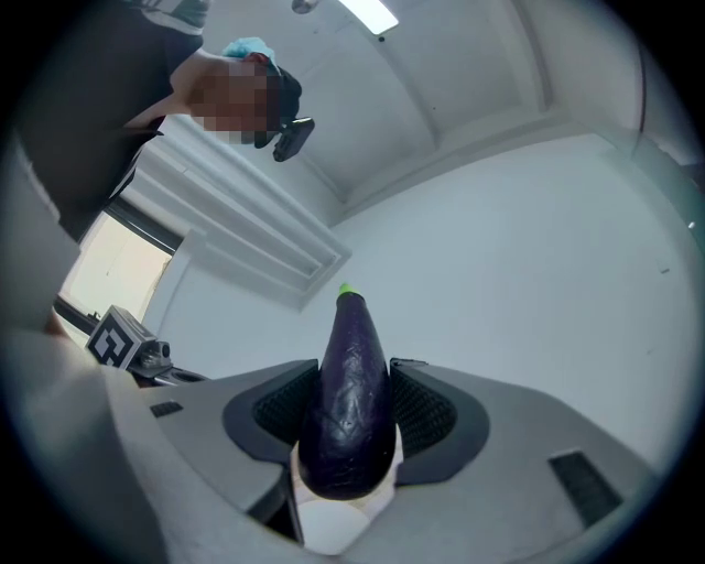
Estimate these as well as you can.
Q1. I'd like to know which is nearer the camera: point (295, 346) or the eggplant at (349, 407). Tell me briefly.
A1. The eggplant at (349, 407) is closest.

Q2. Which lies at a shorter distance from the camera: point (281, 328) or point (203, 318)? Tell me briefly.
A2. Pretty sure it's point (203, 318).

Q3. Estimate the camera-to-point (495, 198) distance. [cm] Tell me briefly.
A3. 72.2 centimetres, roughly.

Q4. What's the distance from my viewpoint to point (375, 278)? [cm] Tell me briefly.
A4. Looks like 105.1 centimetres.

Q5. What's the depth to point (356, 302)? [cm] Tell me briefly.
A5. Looks like 14.2 centimetres.

